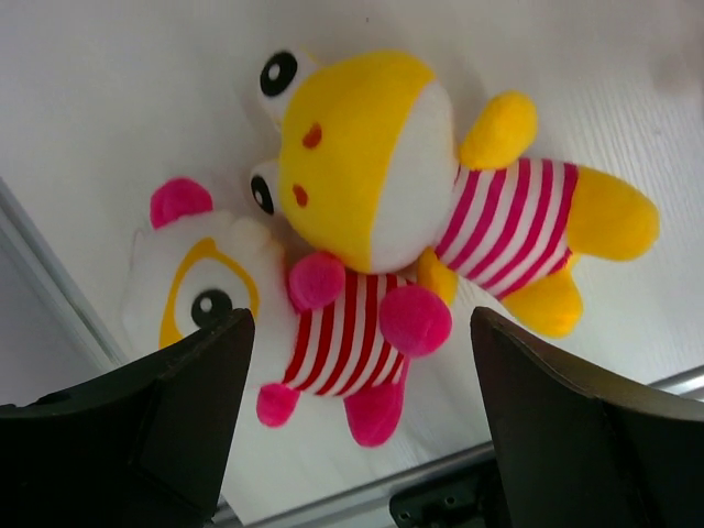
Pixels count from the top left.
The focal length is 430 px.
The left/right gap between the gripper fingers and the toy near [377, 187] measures 0.007 meters right.
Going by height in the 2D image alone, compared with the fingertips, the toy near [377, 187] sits higher.
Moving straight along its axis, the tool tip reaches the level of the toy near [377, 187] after 0.070 meters.
